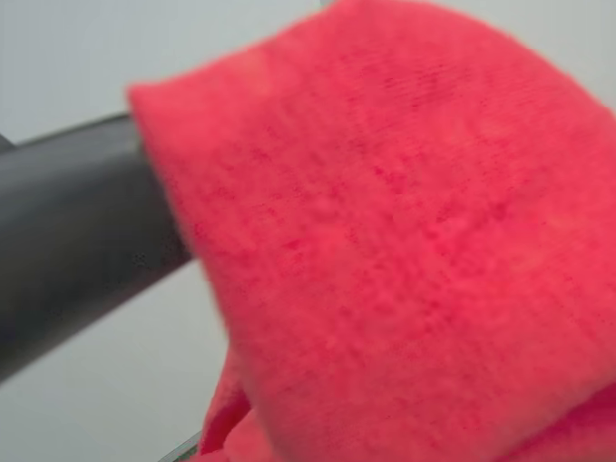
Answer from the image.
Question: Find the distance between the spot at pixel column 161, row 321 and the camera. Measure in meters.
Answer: 0.616 m.

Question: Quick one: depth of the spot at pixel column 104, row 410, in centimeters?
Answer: 60.6 cm.

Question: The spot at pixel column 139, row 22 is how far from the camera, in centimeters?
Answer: 56.1 cm.

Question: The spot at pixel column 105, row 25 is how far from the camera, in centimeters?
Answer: 54.9 cm.

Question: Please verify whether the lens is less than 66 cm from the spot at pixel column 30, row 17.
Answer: Yes.

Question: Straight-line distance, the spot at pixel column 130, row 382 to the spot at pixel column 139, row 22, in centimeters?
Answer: 44.1 cm.

